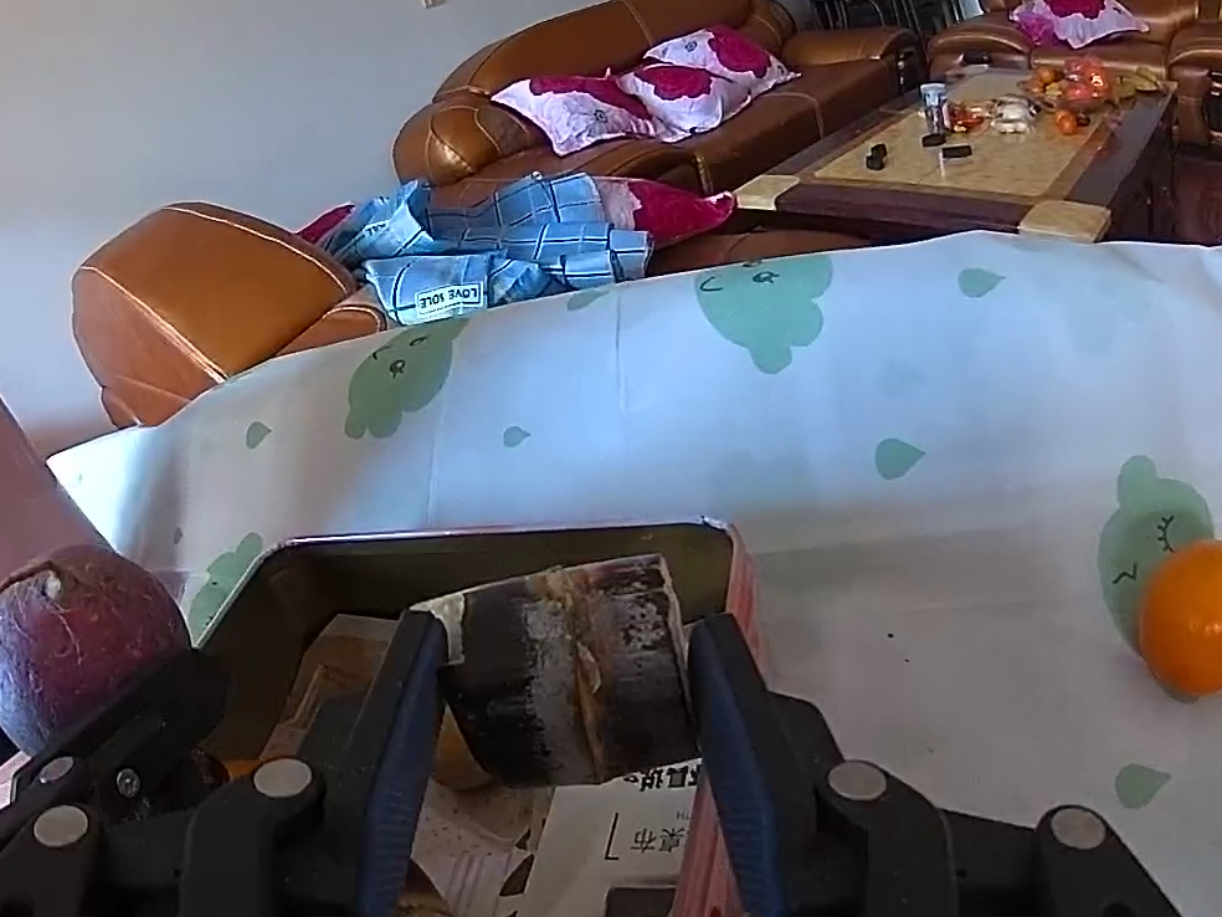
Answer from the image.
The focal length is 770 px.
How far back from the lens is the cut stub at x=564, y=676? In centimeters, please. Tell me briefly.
Somewhere near 10.4 cm.
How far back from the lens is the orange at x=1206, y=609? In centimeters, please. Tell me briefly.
Somewhere near 12.4 cm.
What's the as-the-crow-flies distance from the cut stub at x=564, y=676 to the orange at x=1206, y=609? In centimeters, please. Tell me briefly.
14.7 cm
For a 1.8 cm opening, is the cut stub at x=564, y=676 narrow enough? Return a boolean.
False
